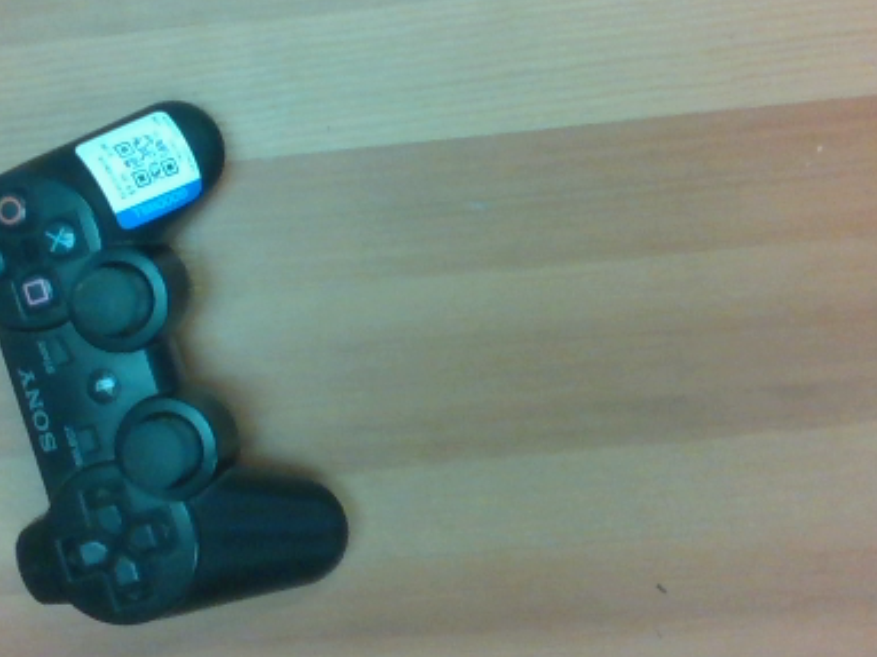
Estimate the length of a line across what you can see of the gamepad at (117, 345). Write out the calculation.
Physical size ≈ 13.6 cm
Opposite edges: (54, 152), (202, 605)
Size in pixels = sqrt((202 - 54)^2 + (605 - 152)^2) = 477 px
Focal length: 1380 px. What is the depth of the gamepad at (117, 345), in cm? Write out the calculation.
Distance from the camera = focal length * physical size / size in pixels = 1380 * 13.6 / 477 = 39.3 cm
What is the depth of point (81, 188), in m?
0.39
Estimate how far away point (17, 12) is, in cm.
43.6
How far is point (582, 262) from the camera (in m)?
0.43
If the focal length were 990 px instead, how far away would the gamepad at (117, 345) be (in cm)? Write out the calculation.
Distance from the camera = focal length * physical size / size in pixels = 990 * 13.6 / 477 = 28.2 cm
